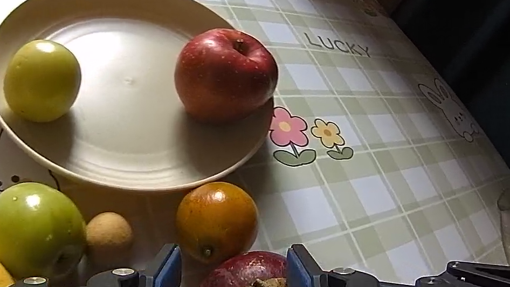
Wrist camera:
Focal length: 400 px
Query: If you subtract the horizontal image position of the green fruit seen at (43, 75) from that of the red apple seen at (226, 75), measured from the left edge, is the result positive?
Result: Yes.
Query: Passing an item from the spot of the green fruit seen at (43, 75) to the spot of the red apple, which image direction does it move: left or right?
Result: Right.
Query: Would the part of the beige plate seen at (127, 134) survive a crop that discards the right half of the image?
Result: Yes.
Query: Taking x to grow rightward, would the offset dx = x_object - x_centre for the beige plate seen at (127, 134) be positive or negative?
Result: Negative.
